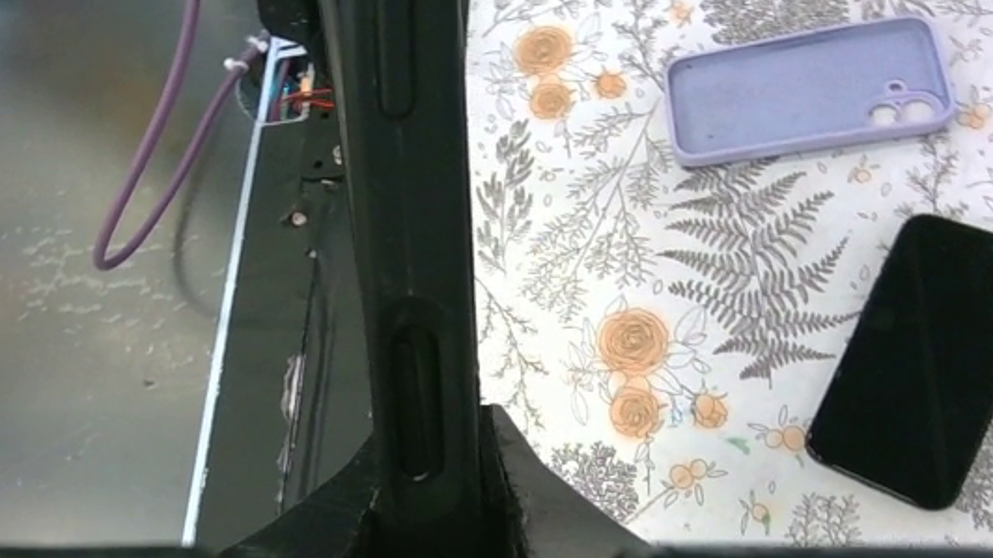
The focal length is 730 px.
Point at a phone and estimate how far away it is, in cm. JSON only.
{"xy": [902, 417], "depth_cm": 36.2}
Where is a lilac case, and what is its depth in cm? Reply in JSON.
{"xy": [848, 84], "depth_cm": 42.5}
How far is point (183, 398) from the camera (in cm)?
49.2
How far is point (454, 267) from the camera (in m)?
0.079
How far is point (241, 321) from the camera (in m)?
0.497
